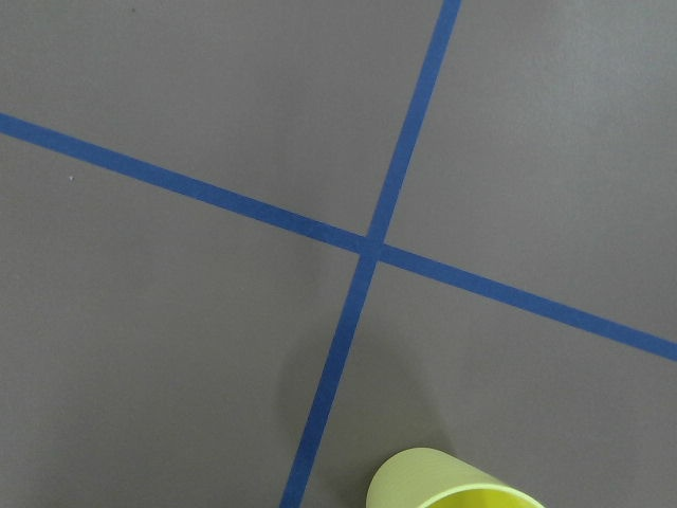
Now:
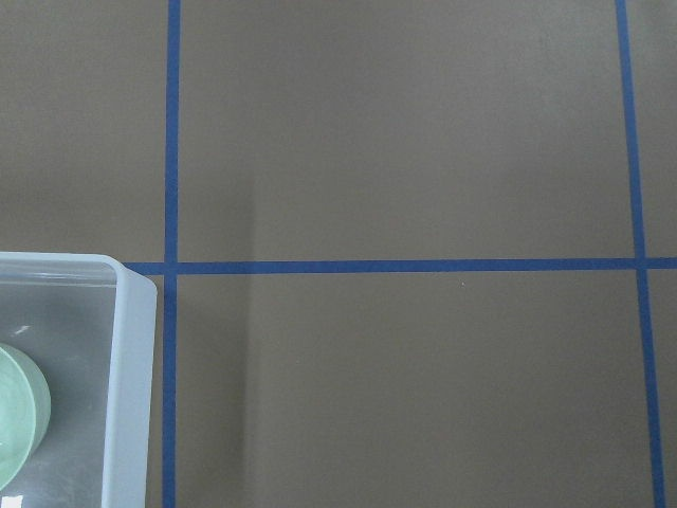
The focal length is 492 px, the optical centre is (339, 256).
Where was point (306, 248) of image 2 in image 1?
out of view
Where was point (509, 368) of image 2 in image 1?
[89, 333]
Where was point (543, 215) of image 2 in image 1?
[243, 122]
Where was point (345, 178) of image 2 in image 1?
out of view
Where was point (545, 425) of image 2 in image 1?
[111, 442]
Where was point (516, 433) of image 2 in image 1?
[58, 437]
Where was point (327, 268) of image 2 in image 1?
out of view
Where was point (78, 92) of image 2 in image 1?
out of view
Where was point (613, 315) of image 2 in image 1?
[293, 310]
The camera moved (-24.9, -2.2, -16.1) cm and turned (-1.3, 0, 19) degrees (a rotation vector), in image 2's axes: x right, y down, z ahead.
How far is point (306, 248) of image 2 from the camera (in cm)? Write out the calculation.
Same point in image 1: out of view, so can't triangulate
Depth by eye ≈ 40.6 cm
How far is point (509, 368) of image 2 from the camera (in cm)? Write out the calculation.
Same point in image 1: (89, 333)
Lens distortion: small
With the camera's turn undone = (89, 333) rotated by (1.3, 0, -19) degrees = (127, 398)
Disparity in x = 127 - 509 = -382 px
Pixels from centre = 127 - 339 = -212 px
Depth = (focal length · move right - pixels from centre · move ahead) / disparity = (492 · (-24.9) - (-212) · (-16.1)) / (-382) = (-12250.8 - 3413.2) / (-382) = -15664 / (-382) = 41.0 cm
